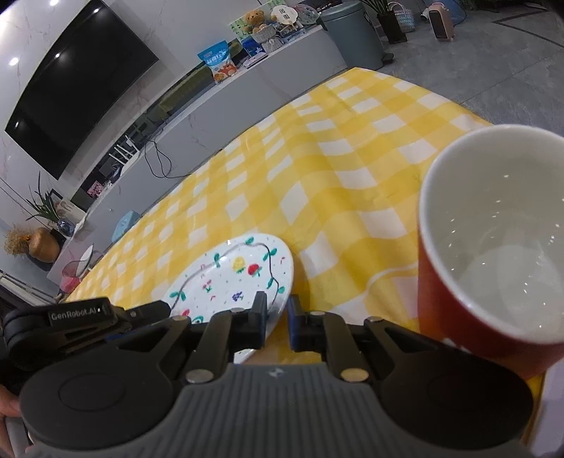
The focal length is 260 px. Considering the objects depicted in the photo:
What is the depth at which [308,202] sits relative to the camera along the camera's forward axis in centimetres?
21.2

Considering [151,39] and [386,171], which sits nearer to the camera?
[386,171]

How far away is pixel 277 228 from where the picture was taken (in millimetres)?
233

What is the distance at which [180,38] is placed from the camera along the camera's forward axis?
117.5 centimetres

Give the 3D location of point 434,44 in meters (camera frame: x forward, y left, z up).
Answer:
(0.986, -0.875, 1.079)

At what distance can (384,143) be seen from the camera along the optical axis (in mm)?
221

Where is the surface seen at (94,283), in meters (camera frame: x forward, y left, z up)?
(0.453, 0.384, -0.095)

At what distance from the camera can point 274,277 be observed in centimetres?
17.5

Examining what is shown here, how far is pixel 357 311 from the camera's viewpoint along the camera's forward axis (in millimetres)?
153

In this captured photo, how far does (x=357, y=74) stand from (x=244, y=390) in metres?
0.417

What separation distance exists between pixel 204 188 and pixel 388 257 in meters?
0.286

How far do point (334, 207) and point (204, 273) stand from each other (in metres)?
0.117

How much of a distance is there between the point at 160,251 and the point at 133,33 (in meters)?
1.516

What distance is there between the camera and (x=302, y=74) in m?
1.288

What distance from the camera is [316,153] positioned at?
24.7 cm

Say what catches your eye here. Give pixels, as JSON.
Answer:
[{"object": "red cup", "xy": [494, 247]}]

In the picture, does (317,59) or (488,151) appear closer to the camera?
(488,151)

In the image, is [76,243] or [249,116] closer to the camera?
[249,116]
